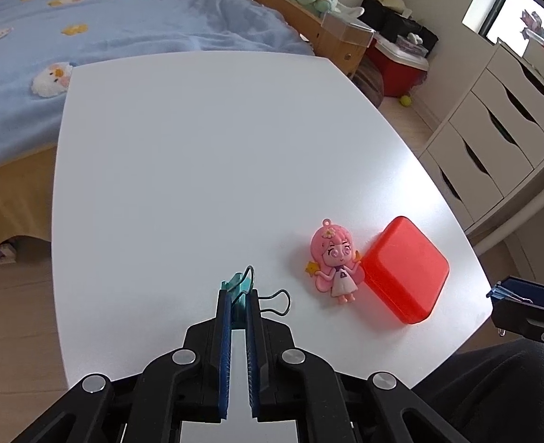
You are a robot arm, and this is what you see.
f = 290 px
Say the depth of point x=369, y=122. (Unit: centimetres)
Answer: Around 30.2 centimetres
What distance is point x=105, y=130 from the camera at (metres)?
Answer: Around 0.198 metres
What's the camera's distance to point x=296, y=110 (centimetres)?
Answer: Around 27.2 centimetres
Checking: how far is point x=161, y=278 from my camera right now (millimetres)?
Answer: Around 151 millimetres
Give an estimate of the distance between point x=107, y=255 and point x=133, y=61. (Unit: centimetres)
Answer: Around 23.6 centimetres
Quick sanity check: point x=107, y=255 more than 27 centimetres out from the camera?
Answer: No
